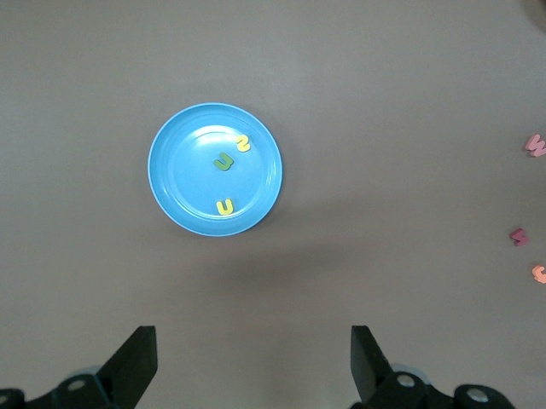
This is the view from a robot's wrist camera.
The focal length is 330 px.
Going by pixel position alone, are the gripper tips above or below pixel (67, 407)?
Above.
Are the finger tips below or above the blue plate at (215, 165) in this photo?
Below.
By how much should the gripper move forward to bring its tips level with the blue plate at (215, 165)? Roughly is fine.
35 cm.
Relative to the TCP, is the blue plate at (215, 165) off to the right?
No.
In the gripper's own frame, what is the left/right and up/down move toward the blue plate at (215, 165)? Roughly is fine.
8 cm to the left, 10 cm up.
